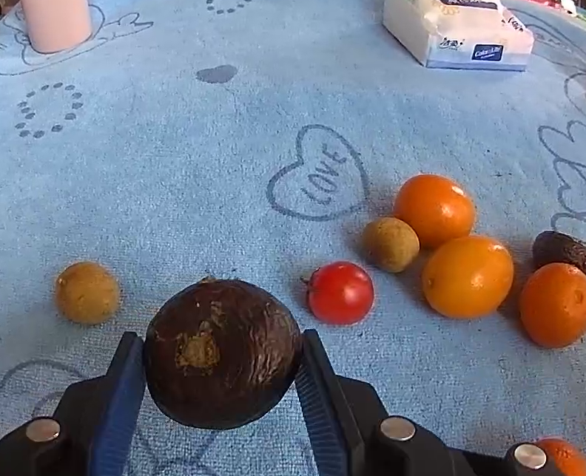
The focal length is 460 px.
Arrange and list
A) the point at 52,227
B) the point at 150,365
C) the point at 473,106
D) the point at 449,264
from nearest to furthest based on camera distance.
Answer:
the point at 150,365 → the point at 449,264 → the point at 52,227 → the point at 473,106

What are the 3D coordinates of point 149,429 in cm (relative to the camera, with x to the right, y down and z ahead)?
(-5.1, 7.2, 15.3)

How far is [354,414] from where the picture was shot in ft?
0.279

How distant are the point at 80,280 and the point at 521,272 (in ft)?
0.709

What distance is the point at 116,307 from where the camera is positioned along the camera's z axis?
0.181 meters

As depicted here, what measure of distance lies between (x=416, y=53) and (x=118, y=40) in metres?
0.267

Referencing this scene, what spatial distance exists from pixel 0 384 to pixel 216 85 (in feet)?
0.785

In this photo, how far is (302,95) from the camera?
30.5 centimetres

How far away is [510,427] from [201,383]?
0.456 feet

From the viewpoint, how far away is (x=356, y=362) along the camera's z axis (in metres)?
0.183

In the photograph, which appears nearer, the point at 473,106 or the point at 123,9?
the point at 473,106

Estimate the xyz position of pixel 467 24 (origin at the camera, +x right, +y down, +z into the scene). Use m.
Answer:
(0.158, -0.181, 0.344)

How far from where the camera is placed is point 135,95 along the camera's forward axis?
292 mm

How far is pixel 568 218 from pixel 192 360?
9.97 inches

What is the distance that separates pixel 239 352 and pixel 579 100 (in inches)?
16.42

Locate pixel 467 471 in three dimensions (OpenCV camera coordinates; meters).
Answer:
(0.034, 0.042, 0.072)

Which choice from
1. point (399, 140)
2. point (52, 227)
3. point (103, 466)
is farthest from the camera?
point (399, 140)

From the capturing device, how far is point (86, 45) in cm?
35.9

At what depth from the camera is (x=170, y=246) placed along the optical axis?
0.213 meters

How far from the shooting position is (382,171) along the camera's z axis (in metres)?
0.267

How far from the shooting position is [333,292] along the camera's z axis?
0.600ft

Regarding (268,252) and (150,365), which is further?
(268,252)

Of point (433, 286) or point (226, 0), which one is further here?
point (226, 0)
